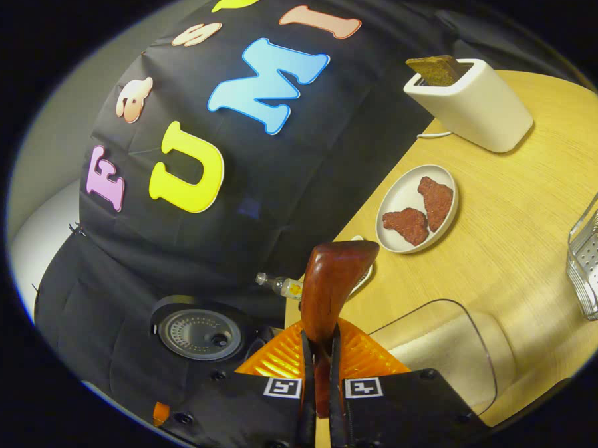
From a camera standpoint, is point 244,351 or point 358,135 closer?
point 244,351

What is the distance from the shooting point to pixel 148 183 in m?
0.722

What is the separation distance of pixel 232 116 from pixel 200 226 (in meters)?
0.478

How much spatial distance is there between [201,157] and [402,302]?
76.2cm

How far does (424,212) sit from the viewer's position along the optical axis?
36.6cm

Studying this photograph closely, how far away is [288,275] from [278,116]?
69.1cm

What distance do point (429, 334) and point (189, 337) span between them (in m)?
0.489

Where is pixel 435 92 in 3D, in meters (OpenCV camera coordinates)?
(0.193, -0.227, 0.207)

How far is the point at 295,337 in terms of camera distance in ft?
0.347

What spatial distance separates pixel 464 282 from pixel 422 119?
25.59 inches

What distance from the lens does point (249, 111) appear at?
0.610 metres

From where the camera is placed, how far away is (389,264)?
406mm

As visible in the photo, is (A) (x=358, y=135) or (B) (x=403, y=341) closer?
(B) (x=403, y=341)

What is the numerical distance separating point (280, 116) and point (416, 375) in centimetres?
74.0

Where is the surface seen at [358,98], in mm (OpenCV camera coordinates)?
(179, -471, 565)

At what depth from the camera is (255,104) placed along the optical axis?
0.597 m

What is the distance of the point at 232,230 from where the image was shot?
791 millimetres

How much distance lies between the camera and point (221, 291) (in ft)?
2.967

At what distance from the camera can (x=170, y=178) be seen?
2.307 ft

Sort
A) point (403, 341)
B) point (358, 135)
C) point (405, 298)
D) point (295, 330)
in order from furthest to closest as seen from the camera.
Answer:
point (358, 135)
point (405, 298)
point (403, 341)
point (295, 330)

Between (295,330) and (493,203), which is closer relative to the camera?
(295,330)

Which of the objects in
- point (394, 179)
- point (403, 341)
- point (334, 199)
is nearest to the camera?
point (403, 341)

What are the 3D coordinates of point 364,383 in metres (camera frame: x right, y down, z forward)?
(0.022, 0.070, 0.056)
